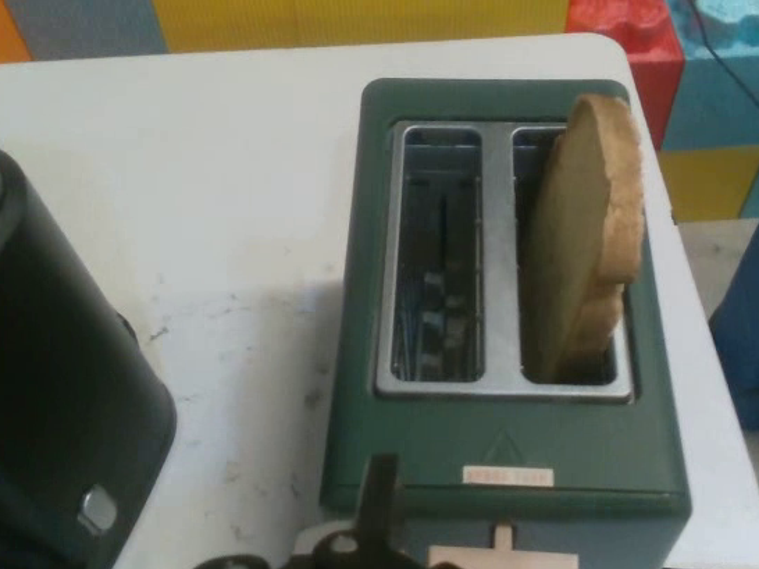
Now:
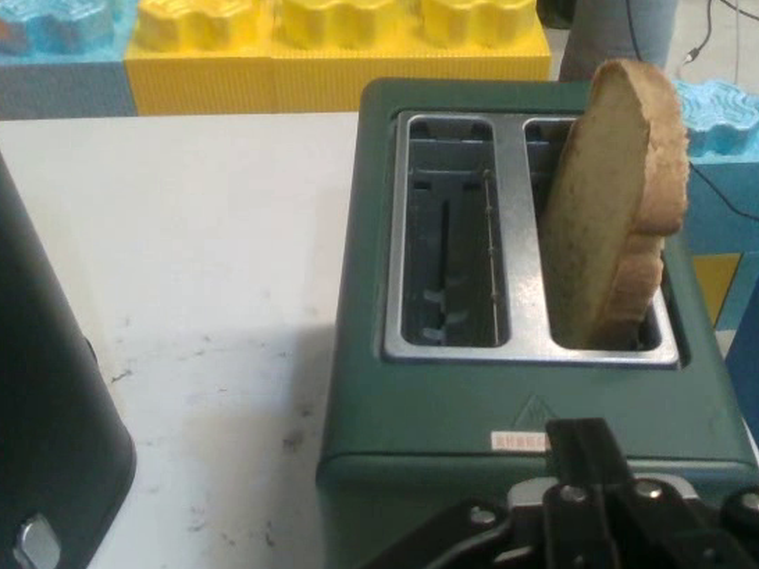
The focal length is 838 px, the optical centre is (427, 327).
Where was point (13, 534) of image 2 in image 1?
[76, 504]
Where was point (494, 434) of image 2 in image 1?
[465, 468]
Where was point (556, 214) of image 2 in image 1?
[542, 220]
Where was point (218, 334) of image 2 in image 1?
[243, 292]
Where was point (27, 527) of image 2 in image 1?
[87, 496]
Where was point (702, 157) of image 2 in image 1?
[731, 49]
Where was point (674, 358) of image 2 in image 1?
[628, 392]
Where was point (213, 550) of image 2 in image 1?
[245, 499]
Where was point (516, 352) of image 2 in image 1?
[490, 386]
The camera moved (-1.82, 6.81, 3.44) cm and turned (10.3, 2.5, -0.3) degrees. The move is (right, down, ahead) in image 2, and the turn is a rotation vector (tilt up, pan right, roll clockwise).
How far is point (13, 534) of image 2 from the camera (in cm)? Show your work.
In image 1: (76, 504)
Lens distortion: small
With the camera's turn undone = (76, 504) rotated by (-10.3, -2.5, 0.3) degrees = (9, 673)
Parallax in y = 673 − 534 = 139 px
Pixels from centre = 673 − 327 = 346 px
Depth = (focal length × move down − pixels from centre × move ahead) / parallax = (838 × 6.81 − 346 × 3.44) / 139 = (5706.78 − 1190.24) / 139 = 4516.54 / 139 = 32.5 cm
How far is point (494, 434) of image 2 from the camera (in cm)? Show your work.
In image 1: (465, 468)
Lens distortion: small
With the camera's turn undone = (465, 468) rotated by (-10.3, -2.5, 0.3) degrees = (428, 629)
Parallax in y = 629 − 434 = 195 px
Pixels from centre = 629 − 327 = 302 px
Depth = (focal length × move down − pixels from centre × move ahead) / parallax = (838 × 6.81 − 302 × 3.44) / 195 = (5706.78 − 1038.88) / 195 = 4667.9 / 195 = 23.9 cm
